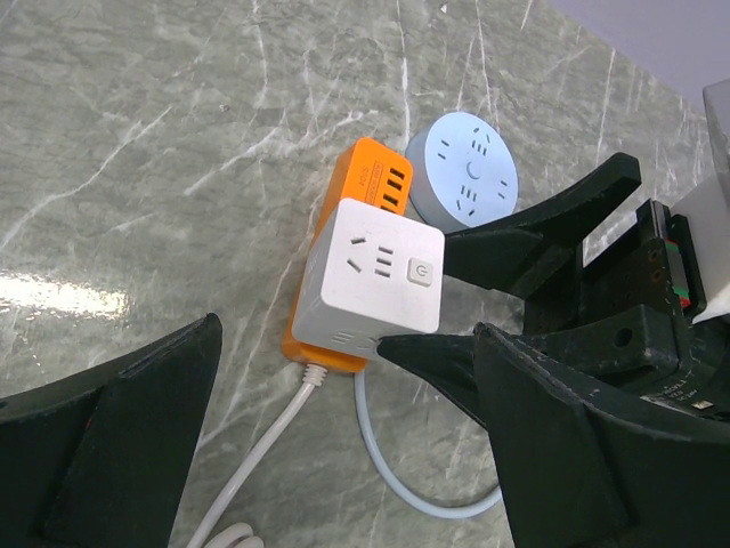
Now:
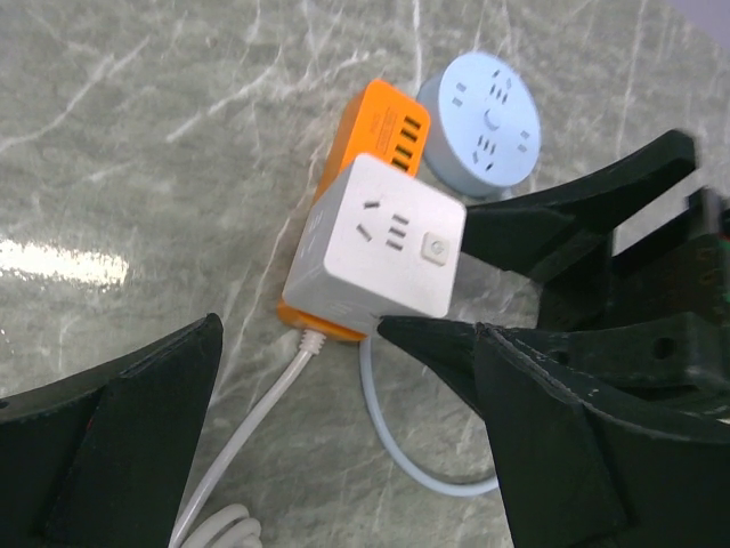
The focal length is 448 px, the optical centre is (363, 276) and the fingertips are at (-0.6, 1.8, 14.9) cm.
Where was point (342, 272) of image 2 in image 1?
[338, 302]
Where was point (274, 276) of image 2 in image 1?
[277, 313]
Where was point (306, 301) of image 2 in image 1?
[309, 335]
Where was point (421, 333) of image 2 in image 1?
[417, 350]
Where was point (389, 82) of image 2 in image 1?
[379, 139]
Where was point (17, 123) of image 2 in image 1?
[58, 182]
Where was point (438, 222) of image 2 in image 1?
[420, 248]
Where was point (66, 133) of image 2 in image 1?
[99, 189]
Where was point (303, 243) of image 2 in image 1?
[305, 283]
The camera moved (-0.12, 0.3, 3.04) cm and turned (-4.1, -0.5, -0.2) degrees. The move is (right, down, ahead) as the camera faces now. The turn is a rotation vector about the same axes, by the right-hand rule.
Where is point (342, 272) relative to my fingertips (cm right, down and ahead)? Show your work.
Match in image 1: (338, 302)
Lens distortion: small
With the camera's turn undone = (338, 302) rotated by (4.1, 0.5, 0.2) degrees = (342, 270)
Shift in y = 270 - 272 = -2 px, too small to triangulate
Depth ≈ 17.4 cm
Right of the camera = (x - centre x) * depth / focal length = (342 - 363) * 17.4 / 448 = -0.8 cm
Down from the camera = (y - centre y) * depth / focal length = (272 - 276) * 17.4 / 448 = -0.2 cm
From the fingertips = (right, down, depth) - fingertips = (-0.8, -0.2, 17.4) - (-0.6, 1.8, 14.9) = (-0.2, -2.0, 2.5) cm
Between the fingers? no
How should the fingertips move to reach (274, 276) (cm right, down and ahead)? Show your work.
Match in image 1: (277, 313)
Lens distortion: small
With the camera's turn undone = (277, 313) rotated by (4.1, 0.5, 0.2) degrees = (281, 281)
Shift in x = 281 - 274 = 7 px, too small to triangulate
Depth ≈ 26.3 cm
Right of the camera = (x - centre x) * depth / focal length = (274 - 363) * 26.3 / 448 = -5.2 cm
Down from the camera = (y - centre y) * depth / focal length = (276 - 276) * 26.3 / 448 = 0.0 cm
From the fingertips = (right, down, depth) - fingertips = (-5.2, 0.0, 26.3) - (-0.6, 1.8, 14.9) = (-4.6, -1.8, 11.4) cm
Between the fingers? no
